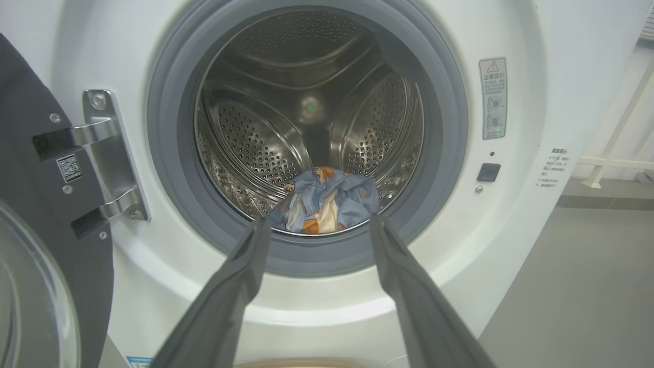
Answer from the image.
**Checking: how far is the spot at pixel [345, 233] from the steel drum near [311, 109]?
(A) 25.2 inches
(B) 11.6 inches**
(B) 11.6 inches

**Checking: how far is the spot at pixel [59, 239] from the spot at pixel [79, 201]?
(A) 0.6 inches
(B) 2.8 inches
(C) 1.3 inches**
(C) 1.3 inches

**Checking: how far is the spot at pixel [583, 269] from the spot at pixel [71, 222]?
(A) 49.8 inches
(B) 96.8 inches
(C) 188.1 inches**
(A) 49.8 inches

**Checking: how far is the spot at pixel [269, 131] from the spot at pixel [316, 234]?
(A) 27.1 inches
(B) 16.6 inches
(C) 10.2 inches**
(C) 10.2 inches

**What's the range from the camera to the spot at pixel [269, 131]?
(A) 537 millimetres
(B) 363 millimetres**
(A) 537 millimetres

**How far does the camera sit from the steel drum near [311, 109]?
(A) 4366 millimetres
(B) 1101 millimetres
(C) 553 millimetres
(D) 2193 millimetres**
(C) 553 millimetres

